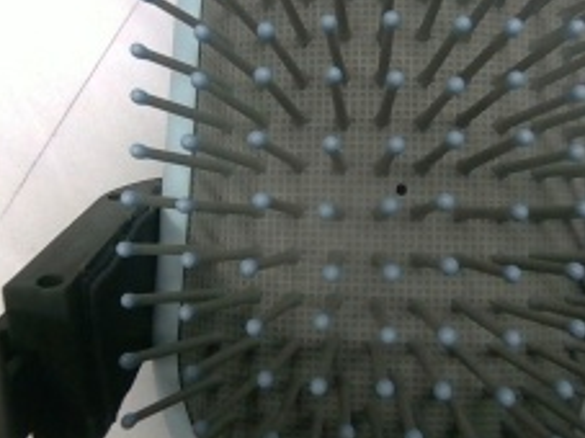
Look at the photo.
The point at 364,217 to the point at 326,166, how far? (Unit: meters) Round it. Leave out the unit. 0.01
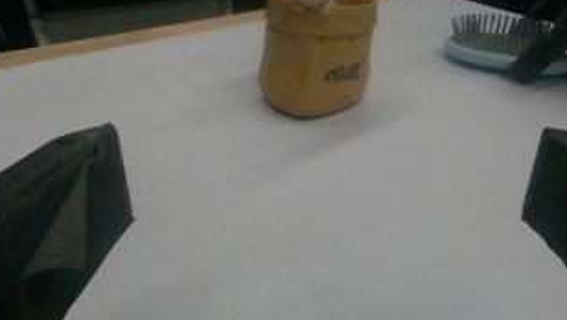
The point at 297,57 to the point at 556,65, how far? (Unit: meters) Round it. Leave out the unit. 0.27
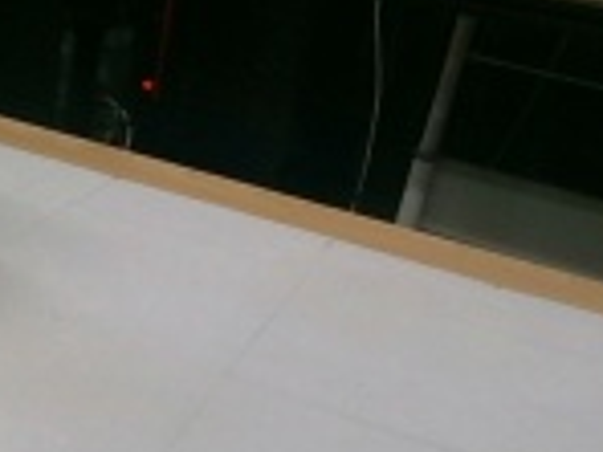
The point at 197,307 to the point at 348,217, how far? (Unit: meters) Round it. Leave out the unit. 0.19
